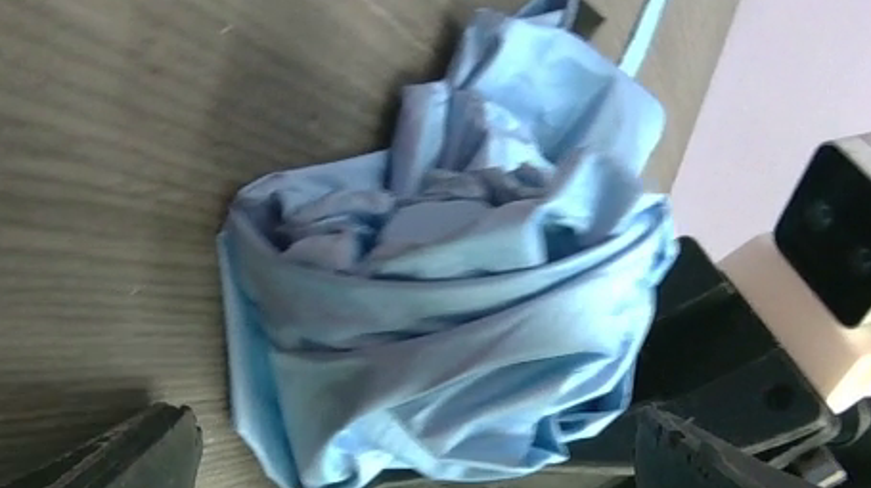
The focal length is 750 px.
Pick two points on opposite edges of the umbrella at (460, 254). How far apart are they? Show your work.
True span: about 8.3 cm
Opposite edges: (321, 165), (634, 365)
Span in the image = sqrt((634 - 321)^2 + (365 - 165)^2) = 371 px
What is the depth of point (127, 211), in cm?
12.7
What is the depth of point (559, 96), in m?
0.22
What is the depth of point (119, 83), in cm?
11.7
